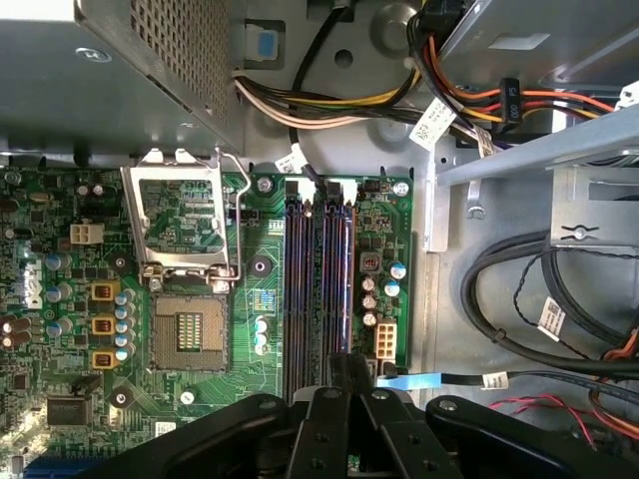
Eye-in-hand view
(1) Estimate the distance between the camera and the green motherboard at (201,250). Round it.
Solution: 8 in
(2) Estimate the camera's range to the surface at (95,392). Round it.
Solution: 8 in
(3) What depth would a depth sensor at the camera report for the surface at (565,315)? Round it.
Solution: 9 in
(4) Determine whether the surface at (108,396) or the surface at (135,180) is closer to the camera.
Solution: The surface at (135,180)
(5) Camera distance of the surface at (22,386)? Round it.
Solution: 8 in
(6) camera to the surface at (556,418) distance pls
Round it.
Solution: 9 in
